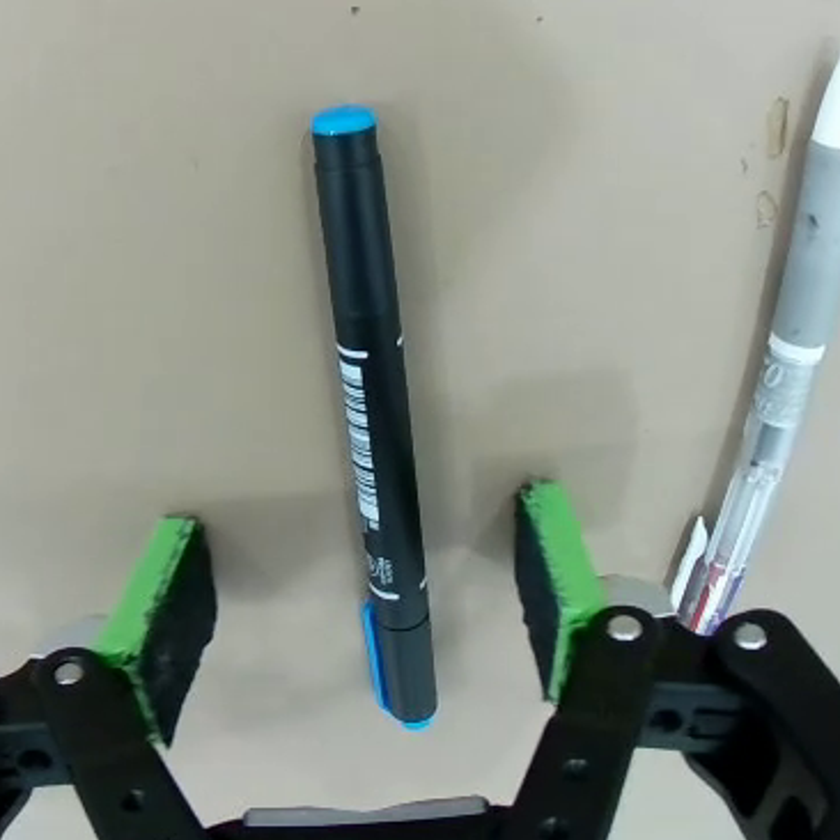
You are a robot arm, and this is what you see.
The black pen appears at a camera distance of 13.1 centimeters.
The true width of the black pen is 1.0 centimeters.
